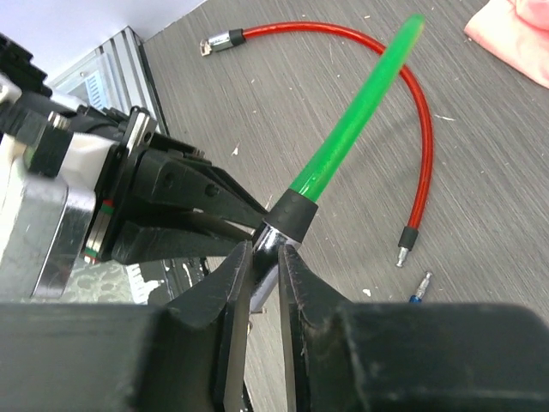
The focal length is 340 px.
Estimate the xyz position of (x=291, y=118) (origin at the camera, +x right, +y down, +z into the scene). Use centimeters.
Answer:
(3.2, -13.6, 50.3)

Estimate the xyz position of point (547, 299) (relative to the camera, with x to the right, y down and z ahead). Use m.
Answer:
(0.289, 0.094, 0.348)

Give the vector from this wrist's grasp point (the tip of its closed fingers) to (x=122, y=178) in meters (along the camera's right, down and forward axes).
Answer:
(-0.068, -0.033, 0.009)

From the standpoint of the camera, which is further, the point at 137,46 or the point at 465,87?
the point at 137,46

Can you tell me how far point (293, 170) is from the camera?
0.482 metres

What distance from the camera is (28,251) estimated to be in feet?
0.348

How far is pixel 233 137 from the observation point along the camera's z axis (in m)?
0.531

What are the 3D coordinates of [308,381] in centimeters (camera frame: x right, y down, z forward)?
(0.7, 3.2, 6.3)

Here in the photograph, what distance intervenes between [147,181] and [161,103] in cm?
50.0

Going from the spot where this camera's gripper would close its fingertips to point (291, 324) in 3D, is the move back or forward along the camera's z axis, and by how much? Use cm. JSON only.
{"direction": "back", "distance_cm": 6.4}

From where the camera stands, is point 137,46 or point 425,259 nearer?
point 425,259

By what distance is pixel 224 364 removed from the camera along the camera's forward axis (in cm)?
7.1

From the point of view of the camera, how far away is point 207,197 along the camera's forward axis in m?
0.189

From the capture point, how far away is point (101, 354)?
3.1 cm

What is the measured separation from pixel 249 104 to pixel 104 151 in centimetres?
40.9

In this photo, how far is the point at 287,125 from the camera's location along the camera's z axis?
50.3 centimetres

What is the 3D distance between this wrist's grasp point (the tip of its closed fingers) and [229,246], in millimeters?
64

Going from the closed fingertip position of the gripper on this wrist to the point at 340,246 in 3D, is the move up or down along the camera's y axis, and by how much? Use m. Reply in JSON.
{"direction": "down", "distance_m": 0.030}

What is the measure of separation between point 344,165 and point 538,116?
22.9 centimetres

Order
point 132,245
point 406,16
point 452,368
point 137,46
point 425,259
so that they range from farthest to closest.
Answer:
point 137,46 → point 406,16 → point 425,259 → point 132,245 → point 452,368

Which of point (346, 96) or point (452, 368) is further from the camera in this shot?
point (346, 96)

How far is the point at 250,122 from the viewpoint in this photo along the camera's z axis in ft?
1.730

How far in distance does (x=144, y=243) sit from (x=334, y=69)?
429 millimetres

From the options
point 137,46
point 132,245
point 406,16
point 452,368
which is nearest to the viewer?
point 452,368

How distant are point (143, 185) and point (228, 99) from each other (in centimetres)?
43.1

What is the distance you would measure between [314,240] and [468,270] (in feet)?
0.598

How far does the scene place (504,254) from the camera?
1.214 feet
